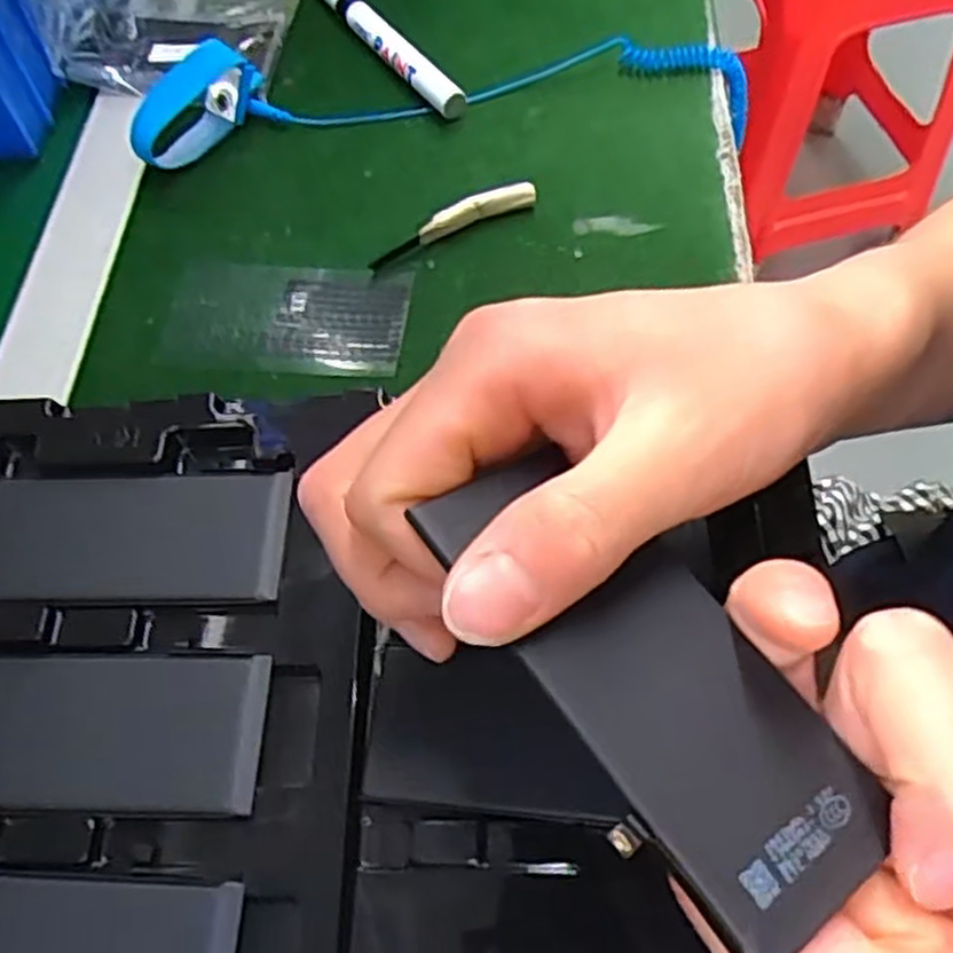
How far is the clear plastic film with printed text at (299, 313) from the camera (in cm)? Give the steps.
Opposite edges: (167, 313), (406, 328)
True span across the line of sight ≈ 10.8 cm
Span in the image = √((406 - 167)² + (328 - 313)²) = 239 px
Focal length ≈ 870 px
Depth = focal length · true span / span in the image = 870 · 10.8 / 239 = 39.3 cm
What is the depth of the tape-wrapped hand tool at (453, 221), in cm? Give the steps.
Opposite edges: (368, 265), (537, 196)
True span across the line of sight ≈ 8.6 cm
Span in the image = √((537 - 368)² + (265 - 196)²) = 183 px
Depth = focal length · true span / span in the image = 870 · 8.6 / 183 = 40.9 cm
